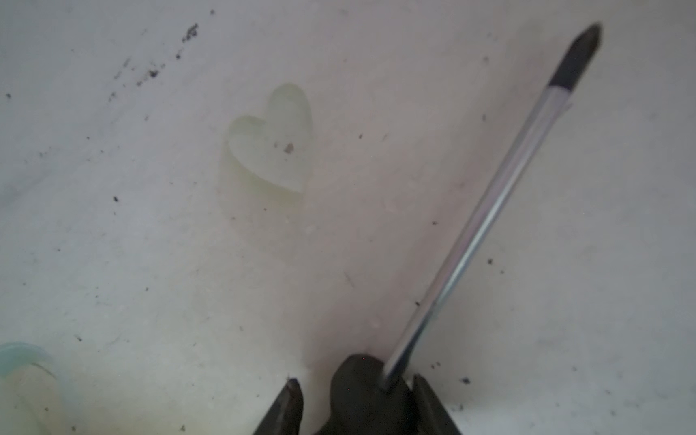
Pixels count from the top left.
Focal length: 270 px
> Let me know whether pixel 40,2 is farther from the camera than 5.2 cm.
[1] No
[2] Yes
[2] Yes
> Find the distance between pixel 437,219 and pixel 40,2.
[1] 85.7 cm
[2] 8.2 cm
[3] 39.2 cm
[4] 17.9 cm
[4] 17.9 cm
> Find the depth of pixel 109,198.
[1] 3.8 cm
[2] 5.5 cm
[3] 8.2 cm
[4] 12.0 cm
[4] 12.0 cm
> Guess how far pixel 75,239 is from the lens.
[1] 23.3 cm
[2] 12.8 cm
[2] 12.8 cm
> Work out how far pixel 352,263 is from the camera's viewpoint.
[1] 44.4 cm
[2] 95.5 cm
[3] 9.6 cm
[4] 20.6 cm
[3] 9.6 cm
